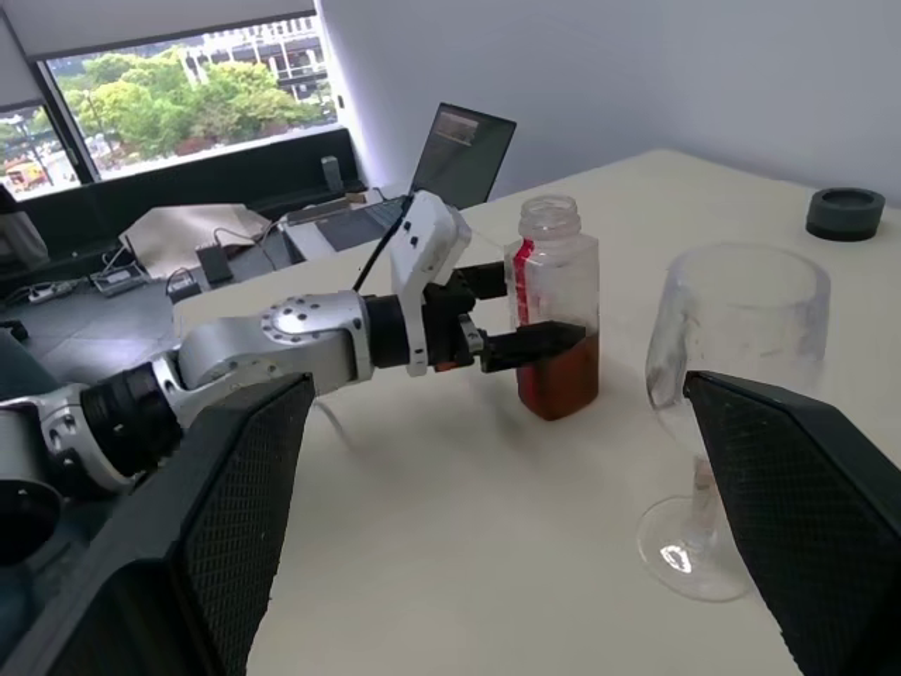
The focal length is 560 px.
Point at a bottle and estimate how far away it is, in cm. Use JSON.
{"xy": [552, 268], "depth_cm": 35.3}
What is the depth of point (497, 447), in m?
0.393
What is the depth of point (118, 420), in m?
0.312
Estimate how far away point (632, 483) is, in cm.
35.0
